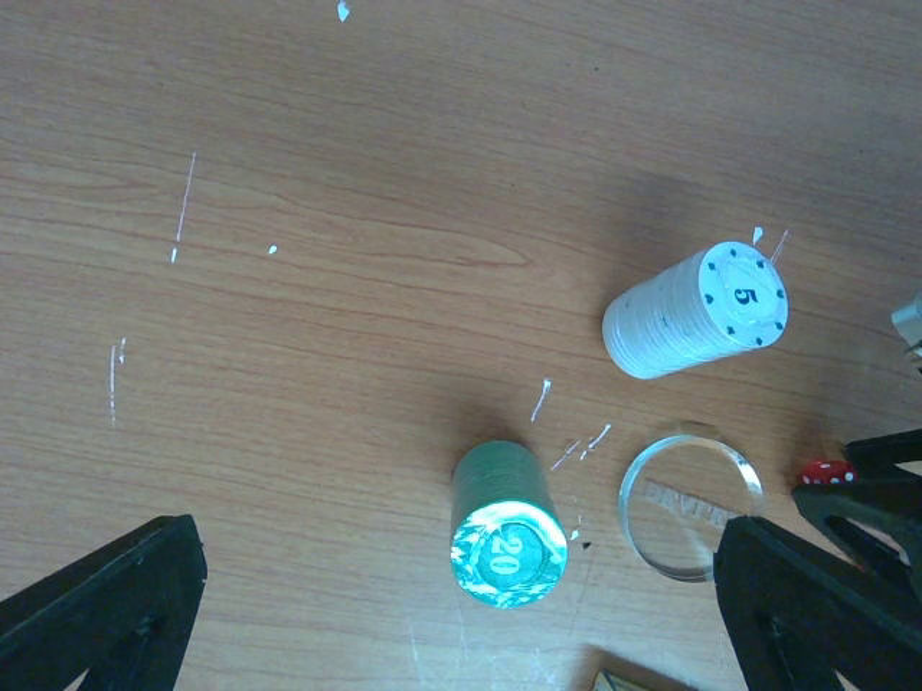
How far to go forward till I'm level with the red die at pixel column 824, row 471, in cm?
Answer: 12.4cm.
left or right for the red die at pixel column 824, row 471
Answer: Right.
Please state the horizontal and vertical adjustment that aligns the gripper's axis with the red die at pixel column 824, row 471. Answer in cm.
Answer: 15.7cm right; 7.7cm down.
